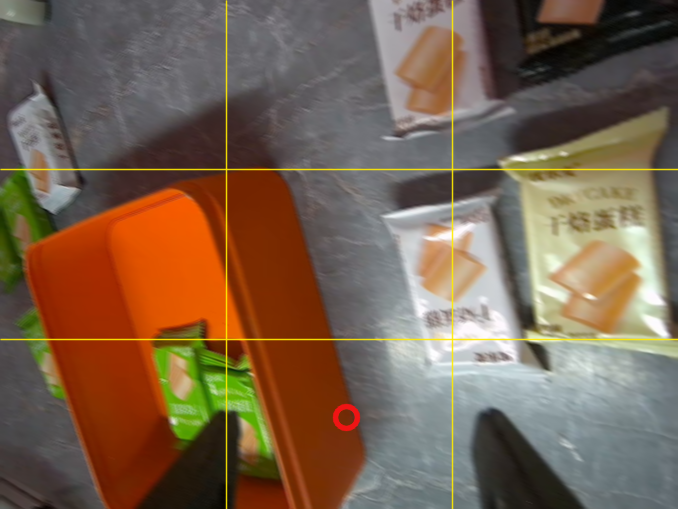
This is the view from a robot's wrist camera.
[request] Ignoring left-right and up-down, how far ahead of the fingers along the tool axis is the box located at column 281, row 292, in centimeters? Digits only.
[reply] 10.2
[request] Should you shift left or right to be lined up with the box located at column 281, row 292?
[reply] left
